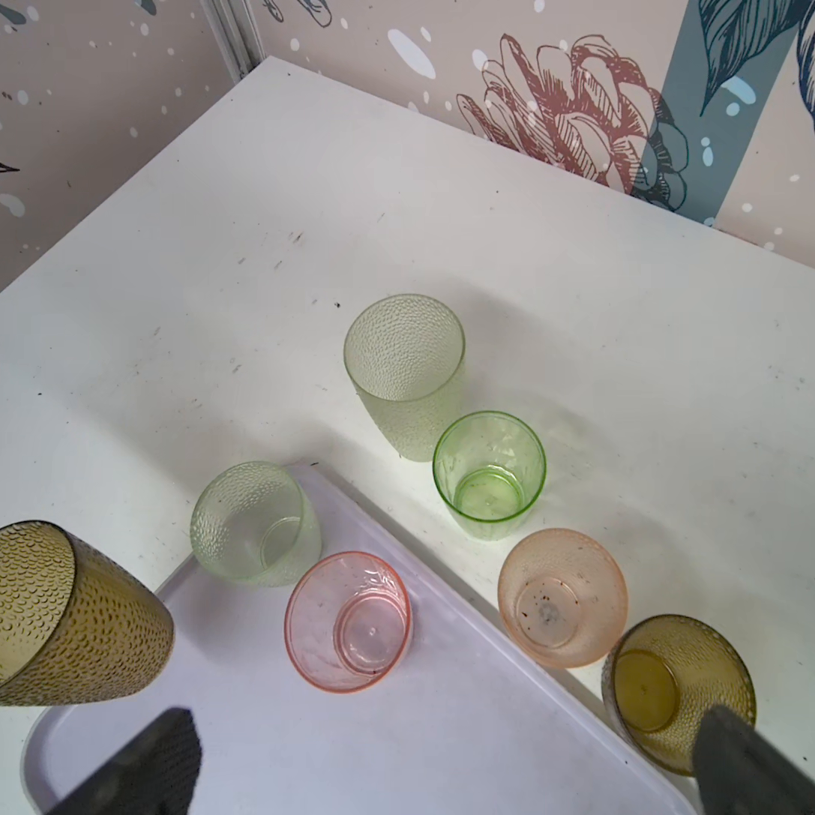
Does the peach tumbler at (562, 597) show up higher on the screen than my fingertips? Yes.
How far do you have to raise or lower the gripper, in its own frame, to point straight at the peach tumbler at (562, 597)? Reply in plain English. The gripper should go 16.8 cm down.
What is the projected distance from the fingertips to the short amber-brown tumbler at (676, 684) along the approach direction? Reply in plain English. About 16.7 cm along the axis.
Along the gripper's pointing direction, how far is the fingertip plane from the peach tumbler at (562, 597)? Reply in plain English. Estimated 21.4 cm.
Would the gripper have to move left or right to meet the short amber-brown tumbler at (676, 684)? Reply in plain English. Right, as far as I can tell.
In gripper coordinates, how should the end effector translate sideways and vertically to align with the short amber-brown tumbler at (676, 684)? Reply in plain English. Go 15.4 cm right and 19.6 cm down.
